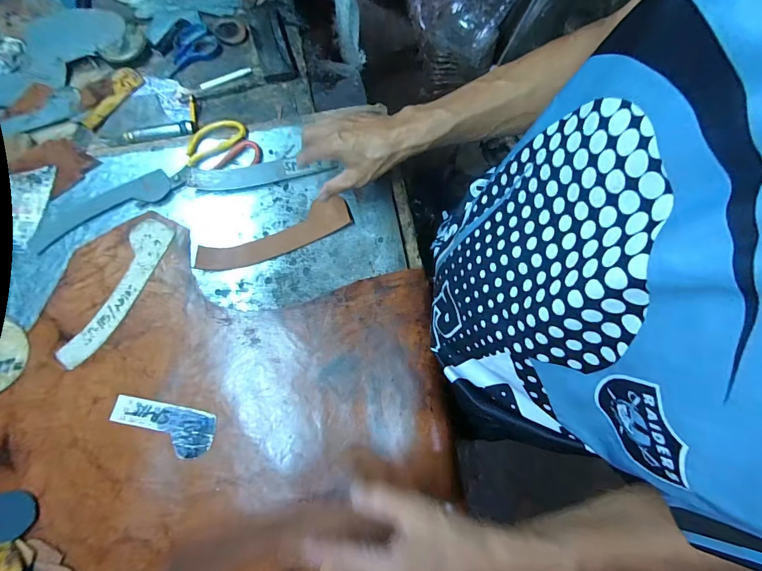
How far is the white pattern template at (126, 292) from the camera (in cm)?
48.2
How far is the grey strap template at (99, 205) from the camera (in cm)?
51.0
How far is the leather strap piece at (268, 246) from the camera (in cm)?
50.3
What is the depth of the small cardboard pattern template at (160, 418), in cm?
43.4
